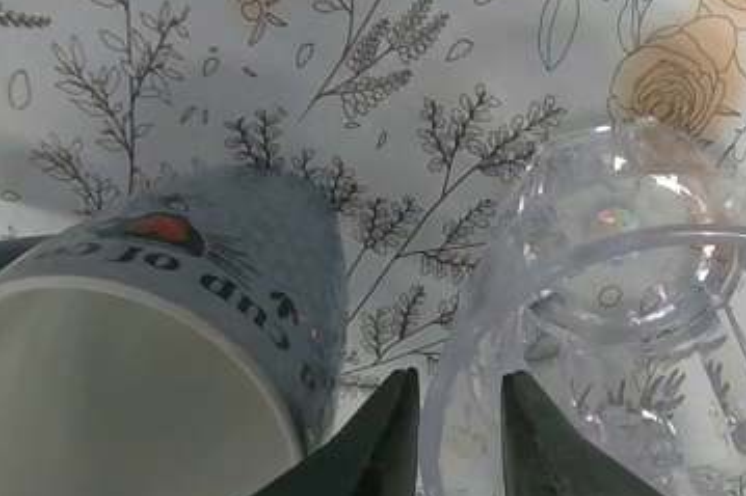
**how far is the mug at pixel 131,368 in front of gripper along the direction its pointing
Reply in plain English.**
Counting only the direction the gripper points, the mug at pixel 131,368 is ahead of the jaw tips by 11 mm.

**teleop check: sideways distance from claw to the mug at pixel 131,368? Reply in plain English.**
Centering the tool tip on the mug at pixel 131,368 calls for a sideways translation of 67 mm left.

